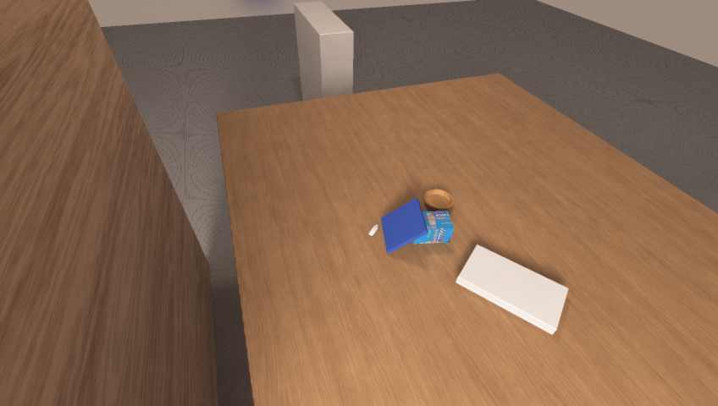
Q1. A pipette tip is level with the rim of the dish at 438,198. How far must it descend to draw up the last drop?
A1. ~0.012 meters

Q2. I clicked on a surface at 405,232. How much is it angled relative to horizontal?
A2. ~39°

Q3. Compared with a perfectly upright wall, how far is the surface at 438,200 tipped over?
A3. ~90°

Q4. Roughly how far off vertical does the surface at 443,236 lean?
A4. ~0°

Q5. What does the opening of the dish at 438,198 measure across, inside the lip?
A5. ~0.065 meters

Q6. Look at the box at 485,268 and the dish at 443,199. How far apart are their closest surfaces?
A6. ~0.119 meters

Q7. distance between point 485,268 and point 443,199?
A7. ~0.220 meters

